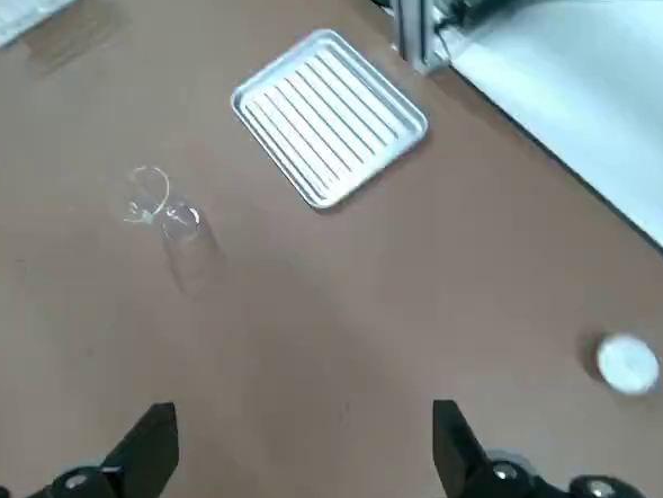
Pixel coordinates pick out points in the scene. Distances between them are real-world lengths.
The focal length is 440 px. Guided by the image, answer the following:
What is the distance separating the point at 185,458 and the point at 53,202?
1.510ft

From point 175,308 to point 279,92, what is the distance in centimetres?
35.6

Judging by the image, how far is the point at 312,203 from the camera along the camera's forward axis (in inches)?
23.37

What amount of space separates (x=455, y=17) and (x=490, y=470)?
2.235 ft

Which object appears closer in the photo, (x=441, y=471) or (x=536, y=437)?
(x=441, y=471)

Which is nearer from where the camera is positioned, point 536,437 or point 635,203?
point 536,437

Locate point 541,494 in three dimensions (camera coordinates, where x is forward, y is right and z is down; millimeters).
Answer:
(95, 46, 54)

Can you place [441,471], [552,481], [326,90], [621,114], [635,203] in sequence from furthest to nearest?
[326,90] → [621,114] → [635,203] → [552,481] → [441,471]

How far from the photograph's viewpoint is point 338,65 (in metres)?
0.666

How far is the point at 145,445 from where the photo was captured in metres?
0.116

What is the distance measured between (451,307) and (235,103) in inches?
17.39

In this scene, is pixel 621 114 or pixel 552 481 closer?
pixel 552 481

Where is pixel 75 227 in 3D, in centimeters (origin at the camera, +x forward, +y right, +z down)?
(67.1, -39.5, -3.4)

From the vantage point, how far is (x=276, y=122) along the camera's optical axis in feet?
2.150

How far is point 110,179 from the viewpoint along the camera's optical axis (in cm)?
68.9

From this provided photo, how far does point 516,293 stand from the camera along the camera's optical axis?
1.660 ft

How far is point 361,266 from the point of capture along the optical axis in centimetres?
55.6

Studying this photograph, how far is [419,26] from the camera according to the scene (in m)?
0.570

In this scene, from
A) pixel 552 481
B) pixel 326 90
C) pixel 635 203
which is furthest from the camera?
pixel 326 90

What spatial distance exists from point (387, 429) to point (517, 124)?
0.423 m

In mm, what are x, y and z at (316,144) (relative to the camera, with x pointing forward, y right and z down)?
(628, -21, -150)

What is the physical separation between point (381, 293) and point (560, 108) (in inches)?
13.48

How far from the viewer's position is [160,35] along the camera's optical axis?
775 millimetres
